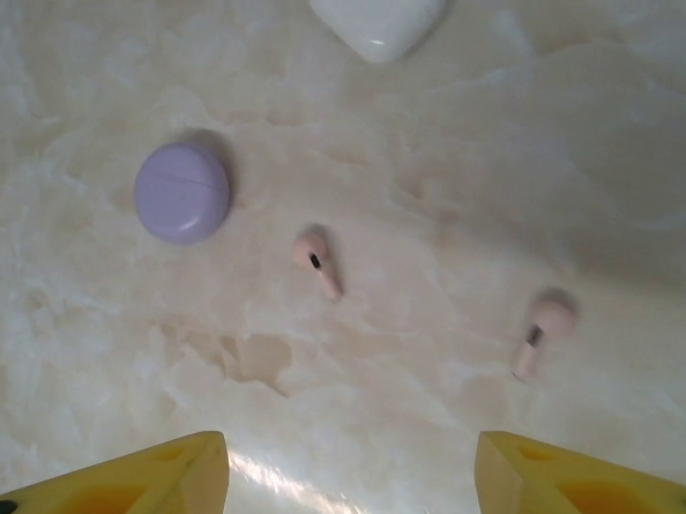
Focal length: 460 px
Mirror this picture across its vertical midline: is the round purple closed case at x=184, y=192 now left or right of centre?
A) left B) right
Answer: B
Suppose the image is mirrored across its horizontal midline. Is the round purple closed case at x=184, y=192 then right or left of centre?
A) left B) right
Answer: A
